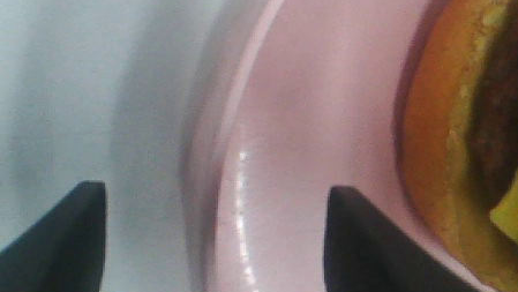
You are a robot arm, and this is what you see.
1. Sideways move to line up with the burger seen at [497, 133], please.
Looks like 7.7 centimeters to the right.
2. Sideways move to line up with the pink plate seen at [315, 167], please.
Looks like 2.7 centimeters to the right.
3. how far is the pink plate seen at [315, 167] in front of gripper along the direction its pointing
Approx. 4.1 centimeters.
